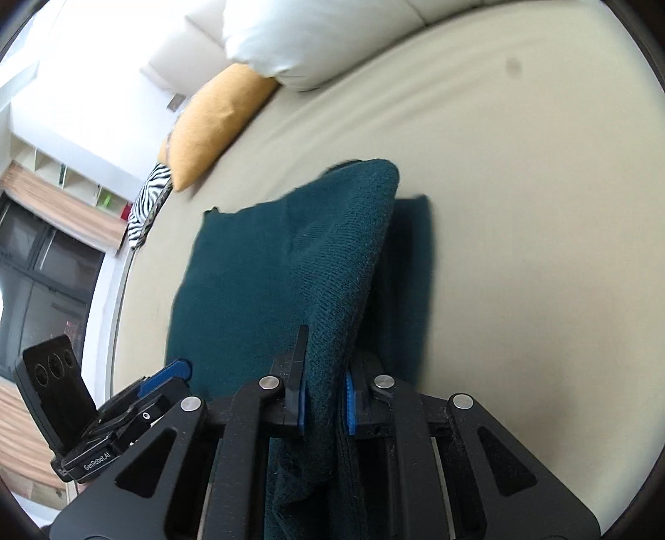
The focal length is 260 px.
Question: Ranking the spot at pixel (x=496, y=232) and the spot at pixel (x=132, y=161) by distance from the camera, which comes out farther? Answer in a sentence.
Answer: In terms of distance to the camera, between the spot at pixel (x=496, y=232) and the spot at pixel (x=132, y=161) the larger belongs to the spot at pixel (x=132, y=161).

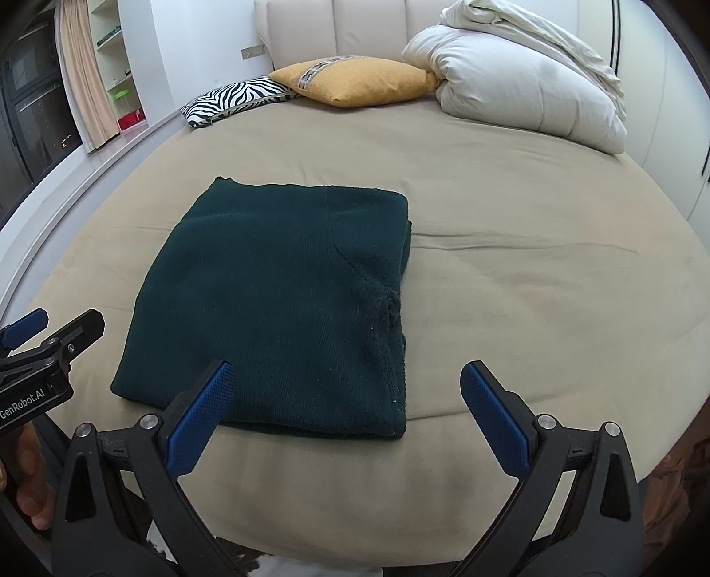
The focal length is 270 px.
Question: Ranking the dark green knitted garment at pixel (x=289, y=306) and the spot at pixel (x=257, y=495) by distance from the camera, which comes out farther? Answer in a sentence.
Answer: In terms of distance to the camera, between the dark green knitted garment at pixel (x=289, y=306) and the spot at pixel (x=257, y=495) the larger belongs to the dark green knitted garment at pixel (x=289, y=306).

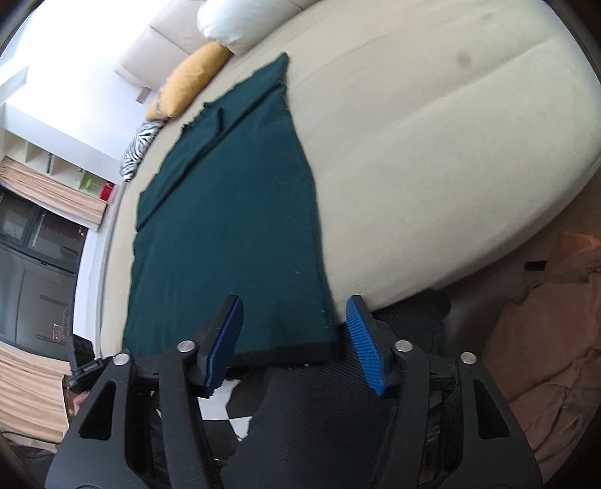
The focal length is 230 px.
Question: Ranking the spot at pixel (x=204, y=369) and the zebra-print cushion at pixel (x=137, y=150) by distance from the camera, which comes out farther? Answer in a sentence.
Answer: In terms of distance to the camera, between the spot at pixel (x=204, y=369) and the zebra-print cushion at pixel (x=137, y=150) the larger belongs to the zebra-print cushion at pixel (x=137, y=150).

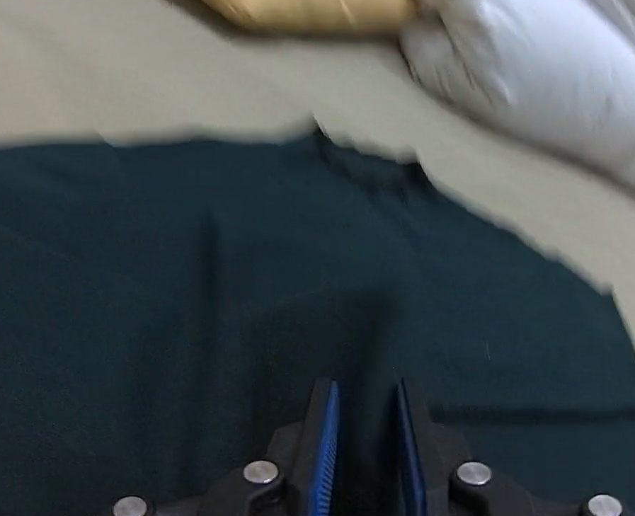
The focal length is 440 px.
Question: Ranking the dark green knit garment at pixel (x=96, y=297) and the spot at pixel (x=335, y=10) by distance from the camera, which comes out farther? Answer in a sentence.
Answer: In terms of distance to the camera, between the dark green knit garment at pixel (x=96, y=297) and the spot at pixel (x=335, y=10) the larger belongs to the spot at pixel (x=335, y=10).

